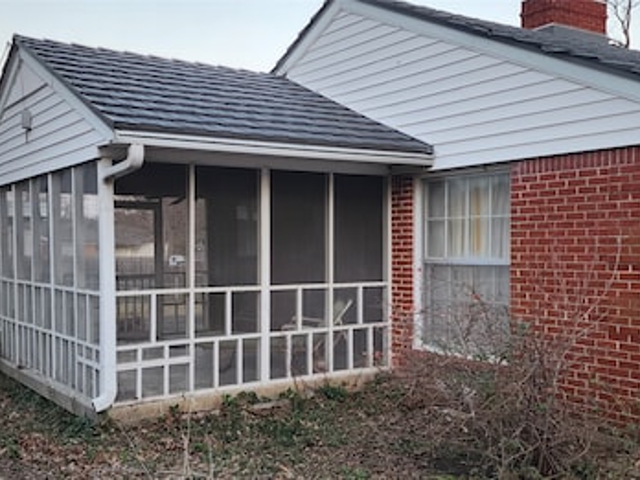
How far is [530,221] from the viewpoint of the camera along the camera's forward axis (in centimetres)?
622

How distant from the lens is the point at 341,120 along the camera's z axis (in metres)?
7.70

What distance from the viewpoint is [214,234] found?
690cm

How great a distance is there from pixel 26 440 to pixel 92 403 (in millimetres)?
659

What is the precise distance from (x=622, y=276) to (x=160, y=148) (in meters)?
3.67

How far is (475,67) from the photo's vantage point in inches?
265

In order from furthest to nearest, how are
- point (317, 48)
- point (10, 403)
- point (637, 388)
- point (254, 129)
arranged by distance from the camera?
1. point (317, 48)
2. point (10, 403)
3. point (254, 129)
4. point (637, 388)

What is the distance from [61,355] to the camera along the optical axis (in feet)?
23.4

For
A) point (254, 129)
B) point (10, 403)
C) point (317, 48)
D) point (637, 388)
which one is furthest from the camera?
point (317, 48)

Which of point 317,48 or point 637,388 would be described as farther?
point 317,48

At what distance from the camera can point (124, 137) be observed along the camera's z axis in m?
5.47

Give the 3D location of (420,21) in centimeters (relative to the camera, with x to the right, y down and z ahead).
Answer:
(100, -219, 736)

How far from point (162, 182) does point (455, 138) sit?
109 inches

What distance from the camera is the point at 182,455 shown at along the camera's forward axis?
5466mm

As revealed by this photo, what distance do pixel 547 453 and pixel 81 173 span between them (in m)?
4.44

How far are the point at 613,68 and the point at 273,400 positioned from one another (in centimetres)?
399

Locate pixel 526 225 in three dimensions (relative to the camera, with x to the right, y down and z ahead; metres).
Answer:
(1.76, -0.13, 6.25)

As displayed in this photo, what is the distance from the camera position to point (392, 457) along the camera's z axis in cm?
531

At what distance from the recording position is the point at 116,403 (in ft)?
19.9

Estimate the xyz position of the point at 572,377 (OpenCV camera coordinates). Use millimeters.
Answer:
(1999, 1091, 5814)

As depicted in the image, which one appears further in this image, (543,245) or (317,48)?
(317,48)

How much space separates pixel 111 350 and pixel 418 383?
2.51 meters
